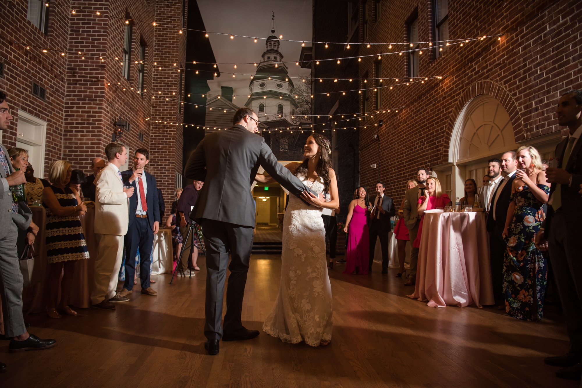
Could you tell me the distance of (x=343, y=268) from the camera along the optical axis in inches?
286

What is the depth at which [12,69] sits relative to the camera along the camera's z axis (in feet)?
15.0

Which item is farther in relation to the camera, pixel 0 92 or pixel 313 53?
pixel 313 53

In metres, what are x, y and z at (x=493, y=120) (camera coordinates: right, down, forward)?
(2.92, -1.07, 5.18)

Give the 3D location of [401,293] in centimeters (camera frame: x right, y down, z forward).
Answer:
(141, 127, 457)

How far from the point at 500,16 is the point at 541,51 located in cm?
100

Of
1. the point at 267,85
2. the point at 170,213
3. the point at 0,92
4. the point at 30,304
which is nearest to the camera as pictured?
the point at 0,92

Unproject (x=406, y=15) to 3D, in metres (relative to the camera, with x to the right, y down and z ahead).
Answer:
(2.50, -3.86, 7.72)

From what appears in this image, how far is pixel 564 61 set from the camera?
3.75m

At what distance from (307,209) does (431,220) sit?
1.90 metres

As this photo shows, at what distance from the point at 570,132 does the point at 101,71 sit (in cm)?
666

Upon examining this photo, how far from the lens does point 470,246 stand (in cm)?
384

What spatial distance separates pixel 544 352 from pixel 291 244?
1.86m

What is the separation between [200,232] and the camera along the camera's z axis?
6.99 meters

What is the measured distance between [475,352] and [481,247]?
174 centimetres

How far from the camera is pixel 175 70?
1041 cm

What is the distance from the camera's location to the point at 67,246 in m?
3.22

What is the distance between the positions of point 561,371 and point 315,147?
2.06 m

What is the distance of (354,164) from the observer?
465 inches

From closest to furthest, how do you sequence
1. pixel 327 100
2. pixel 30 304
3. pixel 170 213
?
pixel 30 304, pixel 170 213, pixel 327 100

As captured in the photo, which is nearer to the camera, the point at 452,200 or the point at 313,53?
the point at 452,200

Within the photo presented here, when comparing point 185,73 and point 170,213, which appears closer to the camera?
point 170,213

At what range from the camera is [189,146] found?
13461 millimetres
